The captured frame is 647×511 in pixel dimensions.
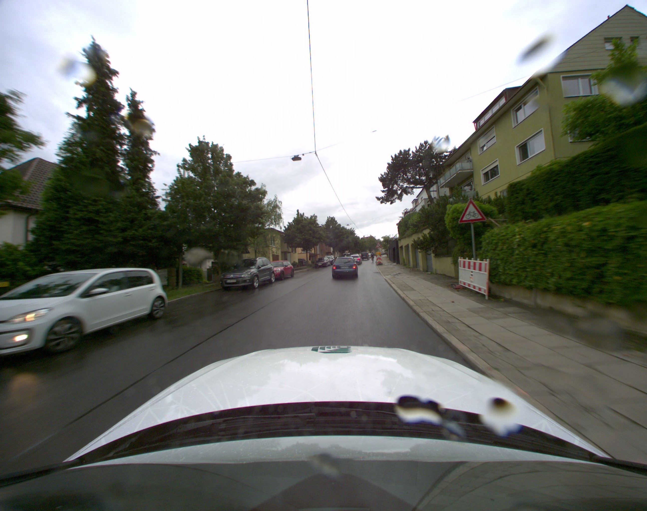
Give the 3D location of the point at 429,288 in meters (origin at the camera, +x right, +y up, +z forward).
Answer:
(3.73, -1.24, 8.87)

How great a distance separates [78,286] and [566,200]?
1069 cm

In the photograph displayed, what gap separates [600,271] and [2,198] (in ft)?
38.5

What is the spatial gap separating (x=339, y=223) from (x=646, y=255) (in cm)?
6242

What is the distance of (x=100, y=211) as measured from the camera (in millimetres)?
11578

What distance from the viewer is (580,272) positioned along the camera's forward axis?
14.2ft

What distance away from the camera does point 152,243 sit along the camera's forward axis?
12.3 m

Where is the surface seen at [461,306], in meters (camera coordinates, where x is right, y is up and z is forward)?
(3.33, -1.27, 6.03)

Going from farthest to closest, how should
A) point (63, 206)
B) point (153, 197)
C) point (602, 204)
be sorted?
1. point (153, 197)
2. point (63, 206)
3. point (602, 204)

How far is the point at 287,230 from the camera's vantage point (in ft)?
119

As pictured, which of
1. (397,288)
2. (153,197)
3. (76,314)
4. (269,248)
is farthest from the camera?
(269,248)

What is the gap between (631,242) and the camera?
3471 mm

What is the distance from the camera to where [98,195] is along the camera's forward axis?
38.7 feet

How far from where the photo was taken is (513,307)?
5354 mm

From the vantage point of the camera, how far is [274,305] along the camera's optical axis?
24.6 feet

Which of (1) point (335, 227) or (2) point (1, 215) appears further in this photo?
(1) point (335, 227)

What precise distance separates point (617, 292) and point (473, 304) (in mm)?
2592

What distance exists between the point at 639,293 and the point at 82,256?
17.7 metres

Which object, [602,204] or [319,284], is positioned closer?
[602,204]

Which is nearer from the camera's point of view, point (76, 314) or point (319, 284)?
point (76, 314)

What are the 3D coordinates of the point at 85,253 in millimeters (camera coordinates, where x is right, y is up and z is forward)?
(-11263, 31, 11239)

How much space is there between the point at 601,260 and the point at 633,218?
2.50 ft

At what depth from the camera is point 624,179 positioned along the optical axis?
4282mm
